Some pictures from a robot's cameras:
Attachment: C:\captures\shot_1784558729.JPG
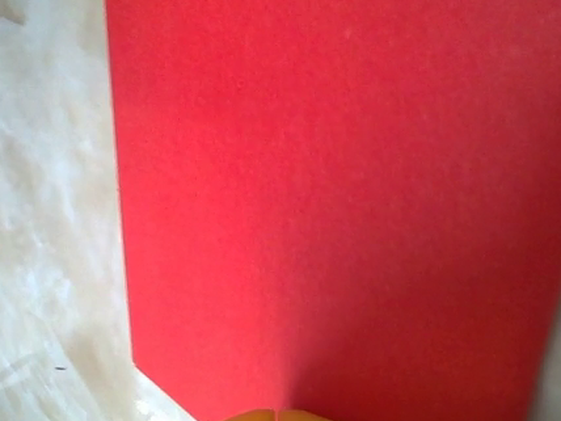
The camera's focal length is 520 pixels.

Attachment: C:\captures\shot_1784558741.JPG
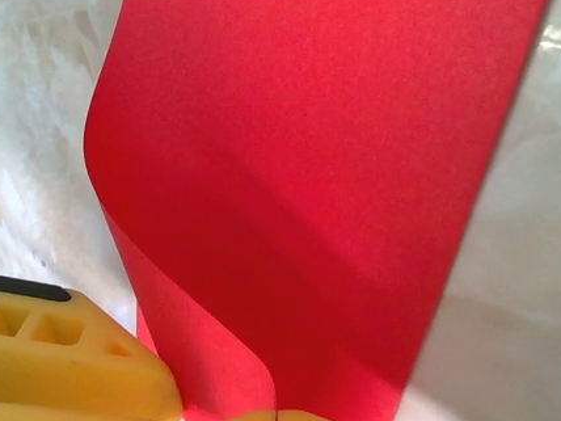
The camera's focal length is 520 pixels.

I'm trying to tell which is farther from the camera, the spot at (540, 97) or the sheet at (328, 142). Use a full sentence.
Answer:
Looking at the spot at (540, 97) and the sheet at (328, 142), the one further back is the sheet at (328, 142).
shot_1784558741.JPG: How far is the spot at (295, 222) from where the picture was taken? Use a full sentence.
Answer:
The spot at (295, 222) has a depth from the camera of 109 millimeters.
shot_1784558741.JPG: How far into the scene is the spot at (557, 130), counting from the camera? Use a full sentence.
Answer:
The estimated depth of the spot at (557, 130) from the camera is 71 millimeters.
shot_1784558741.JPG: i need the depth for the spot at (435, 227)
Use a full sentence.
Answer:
The z-distance from the camera to the spot at (435, 227) is 87 millimeters.
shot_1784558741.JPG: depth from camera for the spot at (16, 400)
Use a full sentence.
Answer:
From where the picture was taken, the spot at (16, 400) is about 103 millimeters away.
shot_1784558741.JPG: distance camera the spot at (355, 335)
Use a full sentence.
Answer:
Seen from the camera, the spot at (355, 335) lies at a depth of 105 millimeters.
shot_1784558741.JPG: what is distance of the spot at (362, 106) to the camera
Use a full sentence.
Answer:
The range from the camera to the spot at (362, 106) is 91 millimeters.
